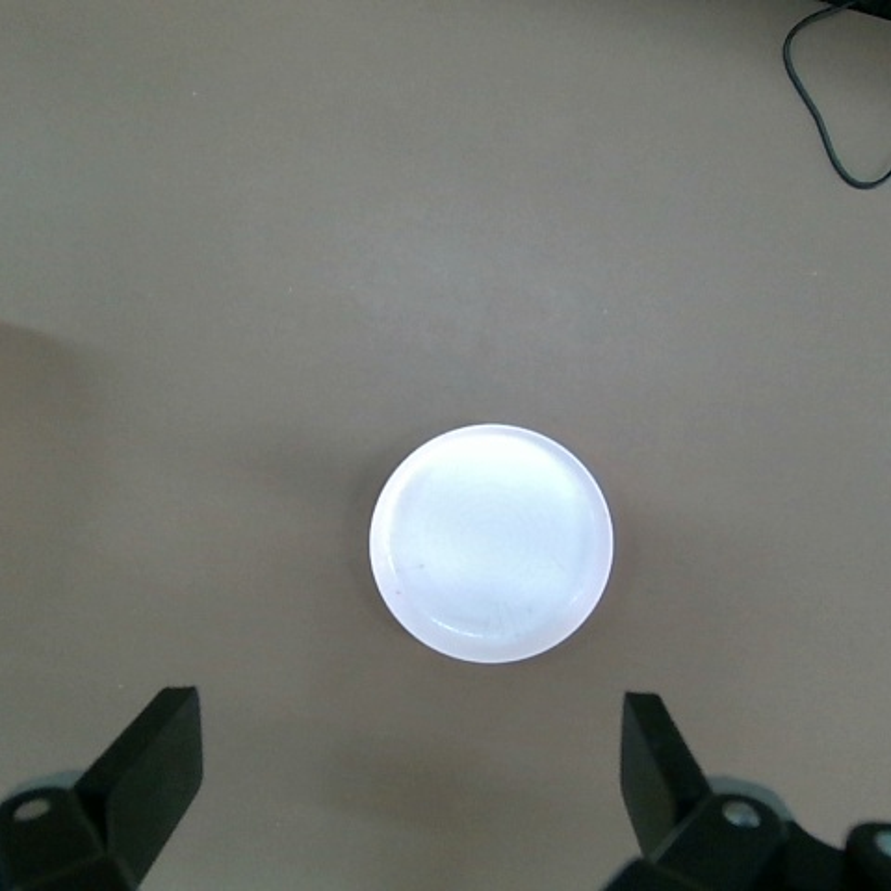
what is distance of the pale plate at (x=494, y=541) to the camera
(Unit: centimeters) 56.1
Would you say the pale plate at (x=494, y=541) is left or right of the gripper? right
